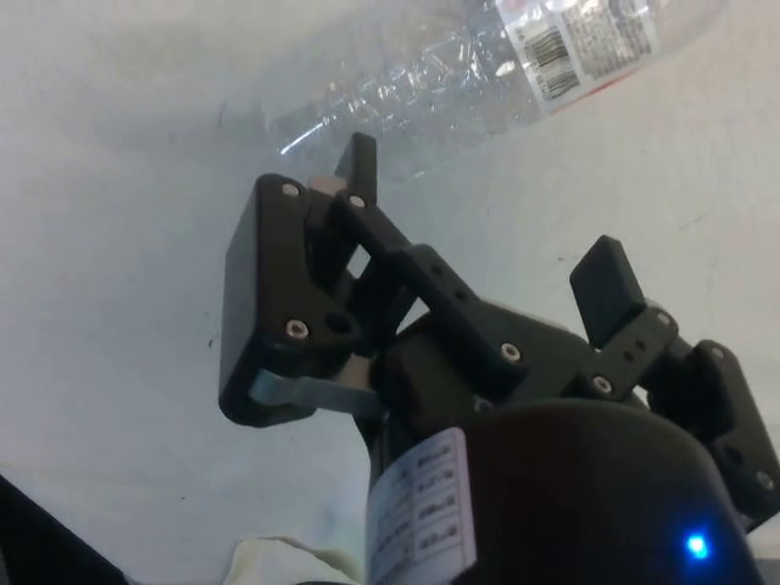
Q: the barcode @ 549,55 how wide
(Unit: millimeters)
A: 14 mm
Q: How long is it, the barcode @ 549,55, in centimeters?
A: 2.6 cm
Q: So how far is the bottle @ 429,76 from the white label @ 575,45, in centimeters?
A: 5.4 cm
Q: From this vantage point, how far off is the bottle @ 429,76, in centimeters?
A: 28.3 cm
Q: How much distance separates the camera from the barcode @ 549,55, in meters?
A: 0.275 m
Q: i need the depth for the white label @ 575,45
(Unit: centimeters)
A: 27.2 cm
